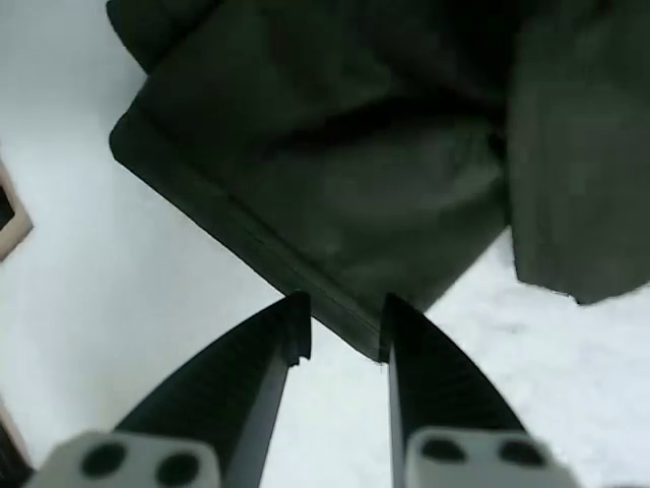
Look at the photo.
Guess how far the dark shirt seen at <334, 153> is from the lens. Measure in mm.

172

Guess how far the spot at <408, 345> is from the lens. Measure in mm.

112

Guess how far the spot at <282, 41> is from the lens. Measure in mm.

161

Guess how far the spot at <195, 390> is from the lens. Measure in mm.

93

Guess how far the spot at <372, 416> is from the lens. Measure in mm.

227

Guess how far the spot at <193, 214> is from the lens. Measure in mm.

177

